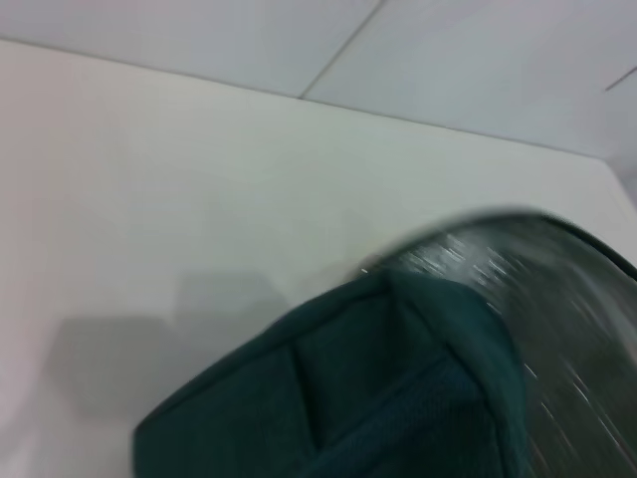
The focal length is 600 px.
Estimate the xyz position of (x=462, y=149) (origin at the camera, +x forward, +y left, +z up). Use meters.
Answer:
(0.646, -0.159, 0.098)

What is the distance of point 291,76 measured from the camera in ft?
1.578

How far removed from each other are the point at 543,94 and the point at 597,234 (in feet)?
0.674

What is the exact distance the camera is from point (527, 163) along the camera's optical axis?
2.376ft

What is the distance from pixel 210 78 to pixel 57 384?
0.257m

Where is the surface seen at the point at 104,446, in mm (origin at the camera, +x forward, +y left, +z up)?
(283, 96, -95)

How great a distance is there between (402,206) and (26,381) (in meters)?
0.342

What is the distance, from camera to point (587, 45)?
0.587m

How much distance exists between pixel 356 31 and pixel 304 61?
45mm

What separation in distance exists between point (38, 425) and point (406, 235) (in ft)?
1.079

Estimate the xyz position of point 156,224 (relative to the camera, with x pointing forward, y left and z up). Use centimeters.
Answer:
(36.4, 9.3, 1.0)

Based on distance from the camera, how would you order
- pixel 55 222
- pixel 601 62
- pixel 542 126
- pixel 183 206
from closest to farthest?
pixel 55 222
pixel 183 206
pixel 601 62
pixel 542 126

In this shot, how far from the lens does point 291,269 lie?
0.413 m

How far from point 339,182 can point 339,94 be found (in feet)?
0.280

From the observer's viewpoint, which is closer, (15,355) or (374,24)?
(15,355)

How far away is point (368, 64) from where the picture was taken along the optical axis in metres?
0.500

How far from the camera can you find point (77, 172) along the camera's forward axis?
349 mm

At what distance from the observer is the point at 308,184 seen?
0.468 meters

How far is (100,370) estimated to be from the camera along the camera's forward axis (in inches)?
11.79

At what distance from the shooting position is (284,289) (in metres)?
0.400

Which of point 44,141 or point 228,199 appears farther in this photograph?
point 228,199

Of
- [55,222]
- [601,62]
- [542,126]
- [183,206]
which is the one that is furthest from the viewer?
[542,126]

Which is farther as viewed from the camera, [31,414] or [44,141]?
[44,141]
